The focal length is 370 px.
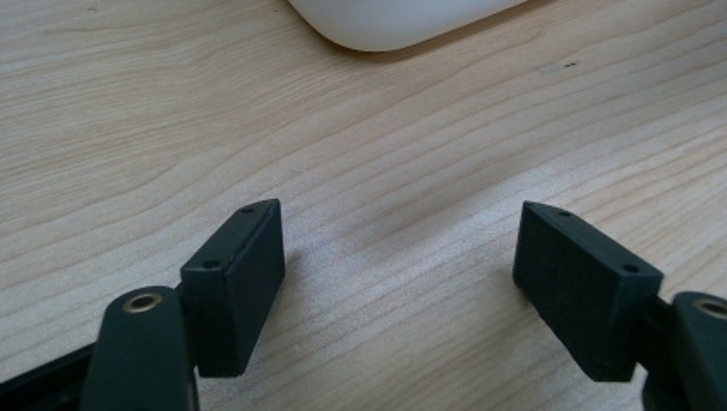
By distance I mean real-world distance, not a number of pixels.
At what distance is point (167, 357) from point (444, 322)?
2.74 inches

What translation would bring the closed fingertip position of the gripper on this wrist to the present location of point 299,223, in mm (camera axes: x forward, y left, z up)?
(1, 29, 2)

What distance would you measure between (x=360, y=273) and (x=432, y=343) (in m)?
0.027

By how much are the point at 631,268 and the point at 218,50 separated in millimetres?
157

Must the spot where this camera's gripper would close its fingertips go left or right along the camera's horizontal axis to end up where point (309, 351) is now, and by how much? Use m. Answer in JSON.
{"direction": "left", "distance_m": 0.024}

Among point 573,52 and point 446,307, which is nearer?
point 446,307

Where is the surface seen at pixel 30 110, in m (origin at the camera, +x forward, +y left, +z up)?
(0.136, 0.123, 0.035)

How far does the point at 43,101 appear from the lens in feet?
0.453

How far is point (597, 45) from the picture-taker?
155mm

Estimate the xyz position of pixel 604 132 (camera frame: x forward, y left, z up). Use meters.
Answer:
(0.131, -0.086, 0.026)

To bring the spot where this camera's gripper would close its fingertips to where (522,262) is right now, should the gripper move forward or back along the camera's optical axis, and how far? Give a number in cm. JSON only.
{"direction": "back", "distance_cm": 2.2}

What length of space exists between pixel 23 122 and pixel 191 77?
6.0 centimetres

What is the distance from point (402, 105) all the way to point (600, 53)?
0.088 meters

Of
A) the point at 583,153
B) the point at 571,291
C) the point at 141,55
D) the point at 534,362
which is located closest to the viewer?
the point at 571,291

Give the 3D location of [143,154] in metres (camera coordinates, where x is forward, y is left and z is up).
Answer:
(0.127, 0.075, 0.017)

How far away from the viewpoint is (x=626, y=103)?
0.138m

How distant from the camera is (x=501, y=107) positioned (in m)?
0.138

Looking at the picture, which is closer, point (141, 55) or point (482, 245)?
point (482, 245)

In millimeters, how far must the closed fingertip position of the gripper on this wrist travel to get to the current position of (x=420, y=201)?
13

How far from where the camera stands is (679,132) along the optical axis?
0.430 ft

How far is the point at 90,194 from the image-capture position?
0.119 m

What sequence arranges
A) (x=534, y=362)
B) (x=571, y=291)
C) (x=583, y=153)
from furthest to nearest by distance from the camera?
(x=583, y=153), (x=534, y=362), (x=571, y=291)

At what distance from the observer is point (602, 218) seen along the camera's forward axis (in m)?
0.115

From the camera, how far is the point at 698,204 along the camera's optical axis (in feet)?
0.384

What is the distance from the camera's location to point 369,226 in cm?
11.4

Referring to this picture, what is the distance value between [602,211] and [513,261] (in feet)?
0.116
